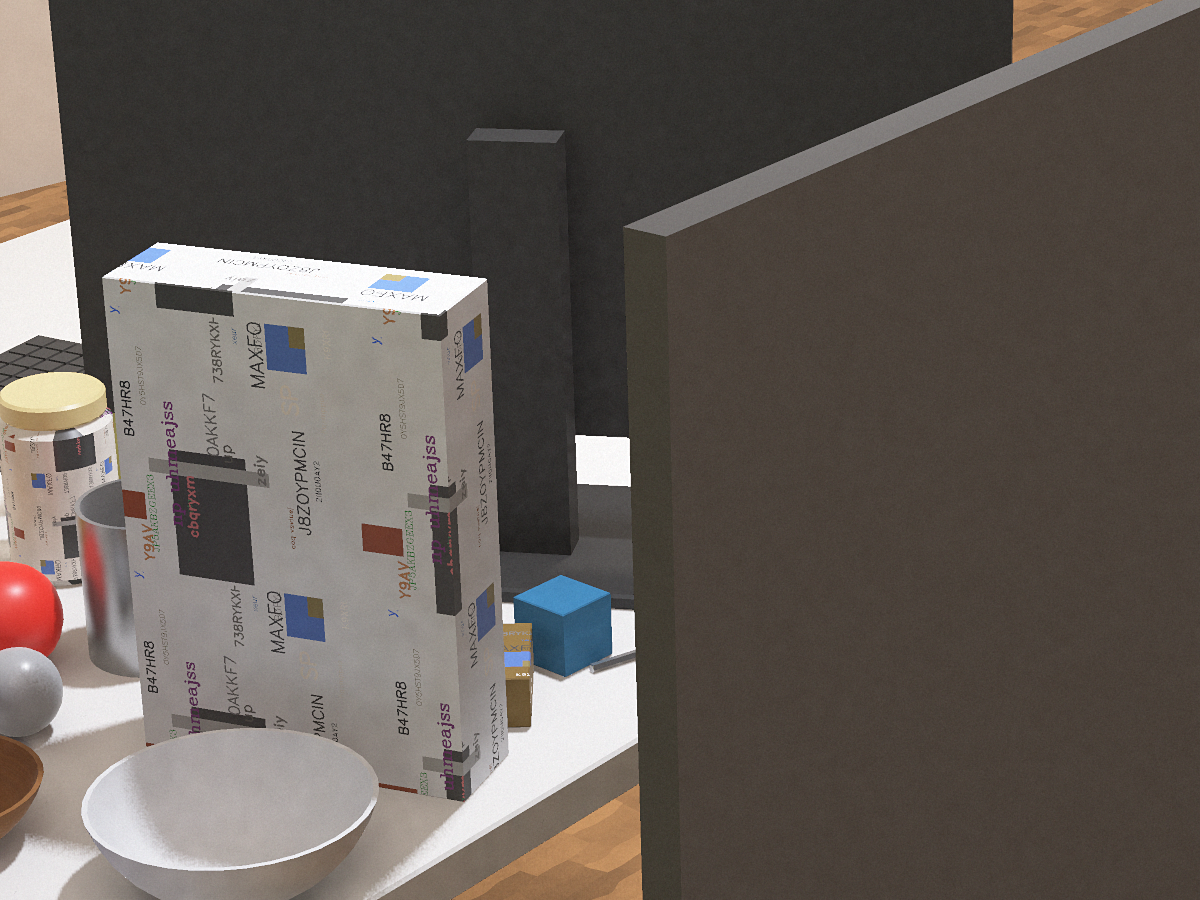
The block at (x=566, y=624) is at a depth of 1.9 metres.
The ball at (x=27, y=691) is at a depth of 1.8 metres.
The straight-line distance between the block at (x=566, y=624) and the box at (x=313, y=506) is 0.2 metres.
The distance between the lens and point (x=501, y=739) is 1.8 metres.
